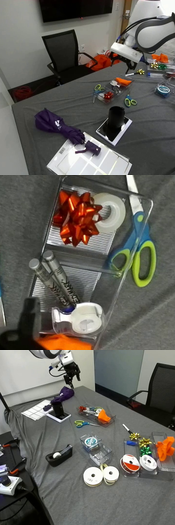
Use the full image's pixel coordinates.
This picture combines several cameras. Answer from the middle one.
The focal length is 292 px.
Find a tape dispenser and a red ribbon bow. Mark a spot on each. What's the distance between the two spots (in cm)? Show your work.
Tape dispenser: pixel (86, 313), depth ≈ 42.6 cm
Red ribbon bow: pixel (77, 217), depth ≈ 34.1 cm
Gap in the image plane ≈ 12.3 cm
Depth gap = 42.6 - 34.1 = 8.5 cm
Distance = √(gap in the image plane² + depth gap²) = √(12.3² + 8.5²) = 15.0 cm
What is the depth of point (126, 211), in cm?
43.1
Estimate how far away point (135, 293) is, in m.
0.505
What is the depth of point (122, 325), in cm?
52.8
